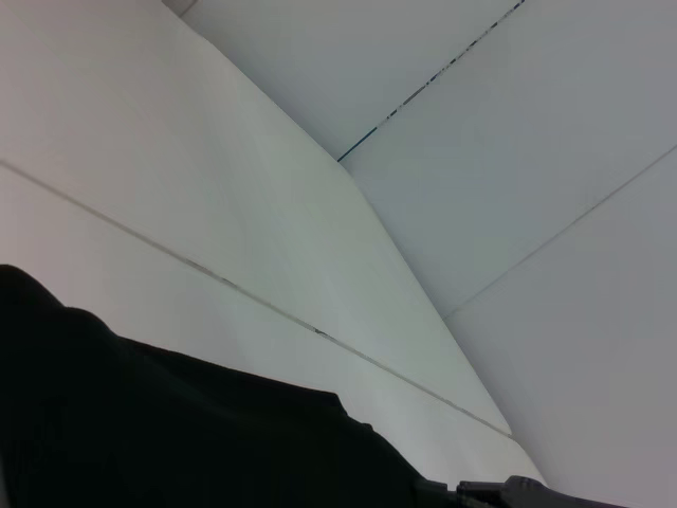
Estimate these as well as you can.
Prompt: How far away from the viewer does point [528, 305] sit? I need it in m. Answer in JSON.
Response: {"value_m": 0.915}

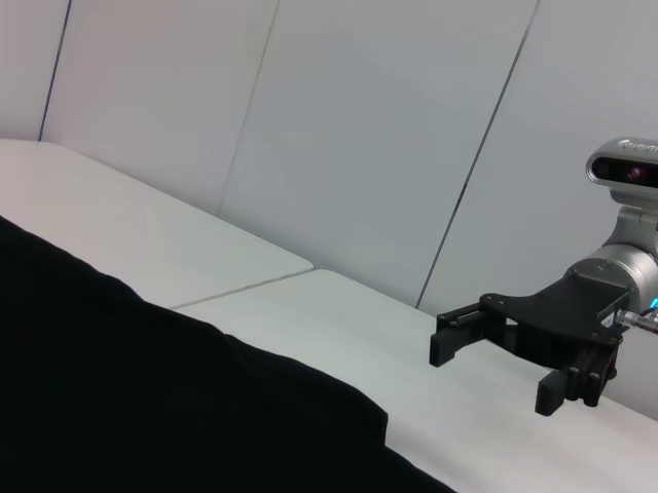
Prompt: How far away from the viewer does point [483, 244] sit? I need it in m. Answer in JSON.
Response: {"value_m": 0.897}

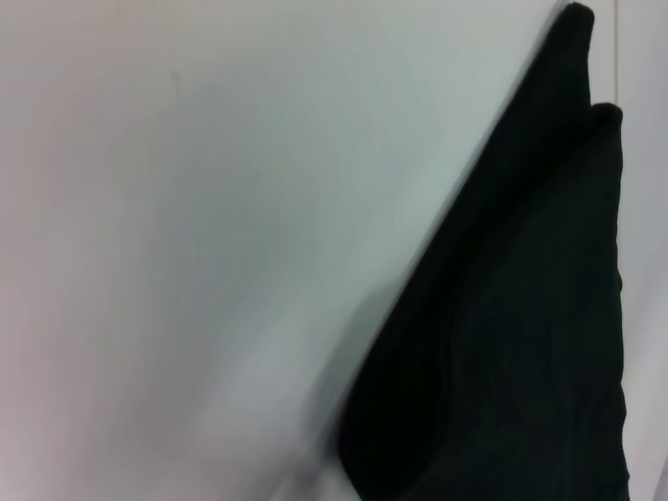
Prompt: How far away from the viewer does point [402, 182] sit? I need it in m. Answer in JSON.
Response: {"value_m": 0.186}

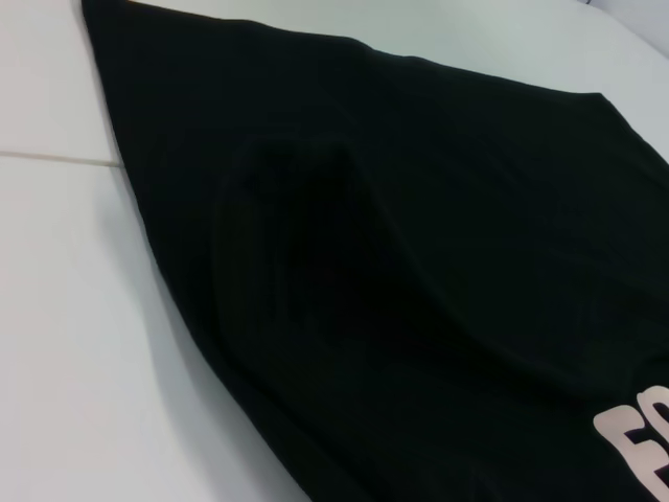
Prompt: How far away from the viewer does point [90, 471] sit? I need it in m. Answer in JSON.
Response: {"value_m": 0.192}

